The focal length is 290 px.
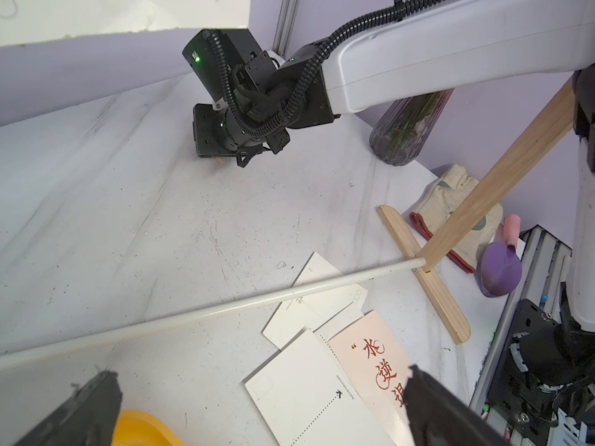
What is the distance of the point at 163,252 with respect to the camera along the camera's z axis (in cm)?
36.6

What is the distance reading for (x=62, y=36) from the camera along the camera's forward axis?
90 mm

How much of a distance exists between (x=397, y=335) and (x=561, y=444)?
0.733 ft

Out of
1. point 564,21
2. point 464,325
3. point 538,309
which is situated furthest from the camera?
point 538,309

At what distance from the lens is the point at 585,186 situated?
252mm

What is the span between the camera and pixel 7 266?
0.296 metres

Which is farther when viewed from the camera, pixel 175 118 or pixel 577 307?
pixel 175 118

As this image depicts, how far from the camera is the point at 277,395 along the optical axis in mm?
316

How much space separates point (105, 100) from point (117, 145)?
11.3cm

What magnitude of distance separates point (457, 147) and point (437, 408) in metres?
0.690

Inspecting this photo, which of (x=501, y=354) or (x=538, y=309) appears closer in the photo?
(x=501, y=354)

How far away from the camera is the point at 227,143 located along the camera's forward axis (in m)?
0.378

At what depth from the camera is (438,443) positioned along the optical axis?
0.289ft

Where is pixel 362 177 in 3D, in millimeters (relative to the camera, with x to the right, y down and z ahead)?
(122, -83, 579)

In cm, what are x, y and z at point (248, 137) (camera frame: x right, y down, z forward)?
(-5.8, -9.1, 32.5)

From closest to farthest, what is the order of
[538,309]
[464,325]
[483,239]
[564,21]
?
[564,21], [464,325], [538,309], [483,239]

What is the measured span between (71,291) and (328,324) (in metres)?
0.310

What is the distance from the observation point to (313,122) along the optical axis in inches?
11.25

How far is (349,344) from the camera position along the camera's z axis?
0.373 metres

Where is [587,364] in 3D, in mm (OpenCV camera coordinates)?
(315, 145, 353)

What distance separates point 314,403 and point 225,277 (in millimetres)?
173

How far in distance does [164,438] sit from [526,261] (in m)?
0.646

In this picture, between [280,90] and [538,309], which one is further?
[538,309]
